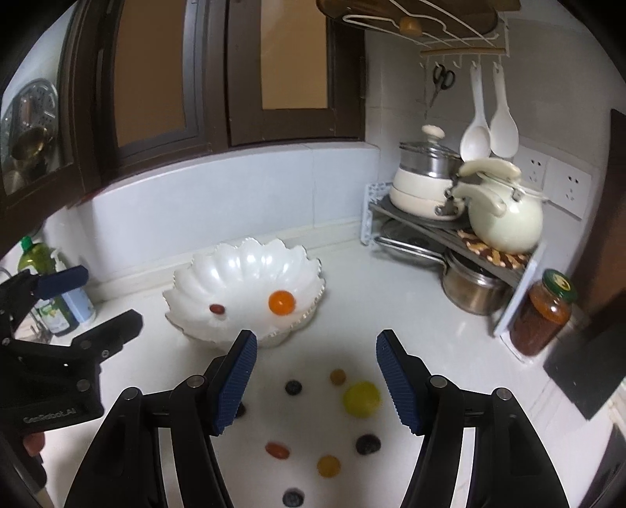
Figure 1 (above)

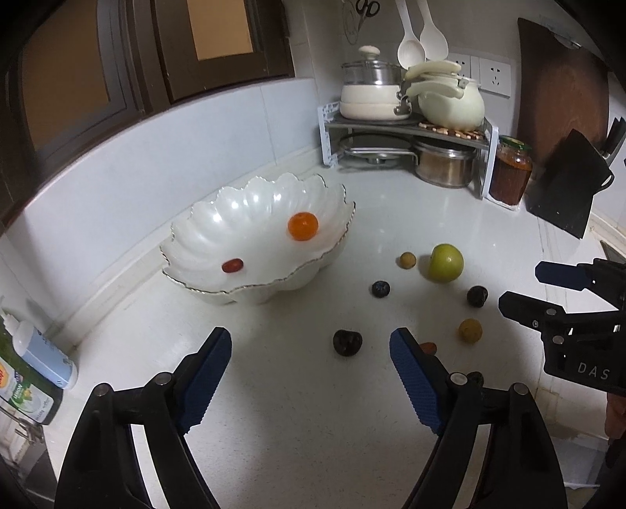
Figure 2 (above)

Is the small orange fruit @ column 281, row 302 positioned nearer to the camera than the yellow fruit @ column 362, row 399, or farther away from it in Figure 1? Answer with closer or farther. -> farther
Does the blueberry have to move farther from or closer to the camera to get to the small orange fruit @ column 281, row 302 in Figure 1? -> farther
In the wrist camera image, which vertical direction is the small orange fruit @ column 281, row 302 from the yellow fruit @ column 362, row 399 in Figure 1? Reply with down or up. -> up
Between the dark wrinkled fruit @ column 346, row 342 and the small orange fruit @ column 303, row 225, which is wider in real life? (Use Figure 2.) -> the small orange fruit
